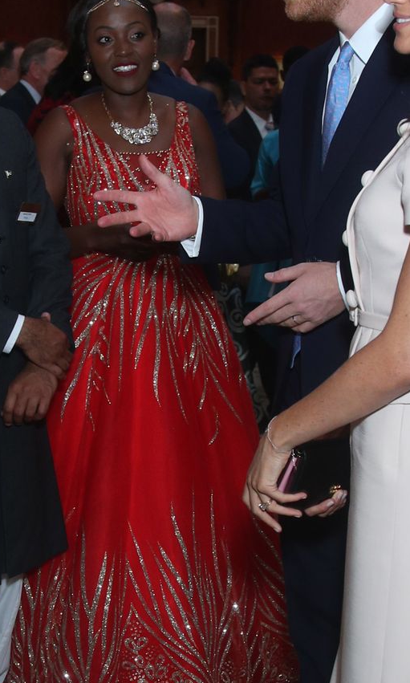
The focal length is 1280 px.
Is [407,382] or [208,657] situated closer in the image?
[407,382]

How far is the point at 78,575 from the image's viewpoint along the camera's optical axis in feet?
10.8

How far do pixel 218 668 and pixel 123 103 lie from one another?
1.57m

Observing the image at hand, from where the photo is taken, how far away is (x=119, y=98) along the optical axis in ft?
11.8

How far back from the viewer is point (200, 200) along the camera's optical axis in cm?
268

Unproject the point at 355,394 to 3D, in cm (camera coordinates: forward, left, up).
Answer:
(188, -22, -8)

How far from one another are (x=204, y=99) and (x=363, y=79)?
7.71 feet

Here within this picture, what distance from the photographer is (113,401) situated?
342 cm

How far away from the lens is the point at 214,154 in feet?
12.3

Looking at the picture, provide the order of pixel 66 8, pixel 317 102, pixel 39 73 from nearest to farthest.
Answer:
pixel 317 102 < pixel 39 73 < pixel 66 8

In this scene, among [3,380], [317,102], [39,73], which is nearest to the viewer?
[317,102]

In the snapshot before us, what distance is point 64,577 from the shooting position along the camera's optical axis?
3334mm

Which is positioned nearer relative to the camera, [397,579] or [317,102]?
[397,579]

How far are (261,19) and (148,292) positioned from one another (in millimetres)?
15913

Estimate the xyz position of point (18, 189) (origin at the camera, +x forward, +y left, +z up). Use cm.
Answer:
(331, 48, 39)

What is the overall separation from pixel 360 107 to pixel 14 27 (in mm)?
16612

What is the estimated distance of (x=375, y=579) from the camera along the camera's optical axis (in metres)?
1.92

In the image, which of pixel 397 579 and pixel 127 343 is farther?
pixel 127 343

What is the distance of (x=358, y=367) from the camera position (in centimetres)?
187

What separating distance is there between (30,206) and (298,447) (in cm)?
154

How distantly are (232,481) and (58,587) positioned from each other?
1.83 ft

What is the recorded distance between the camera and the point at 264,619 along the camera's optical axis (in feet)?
11.6

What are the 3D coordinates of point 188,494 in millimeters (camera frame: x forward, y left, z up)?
(3386, 42, -408)
